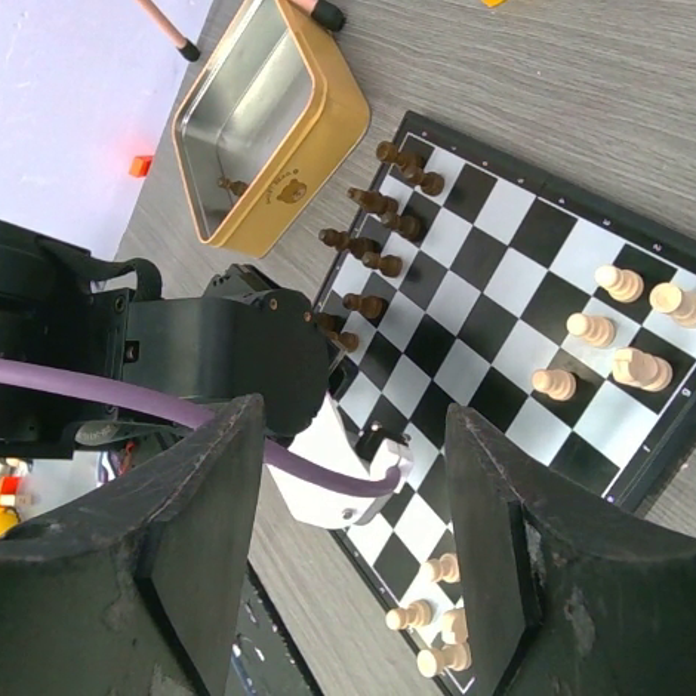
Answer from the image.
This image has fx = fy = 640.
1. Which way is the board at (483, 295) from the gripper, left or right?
Right.
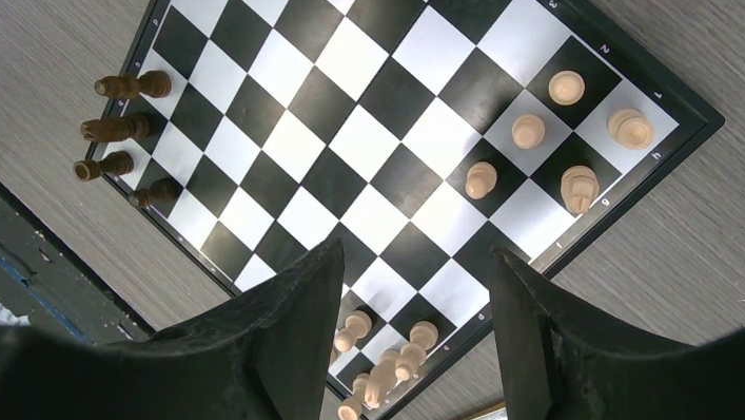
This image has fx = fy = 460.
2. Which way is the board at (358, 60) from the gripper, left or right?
Left.
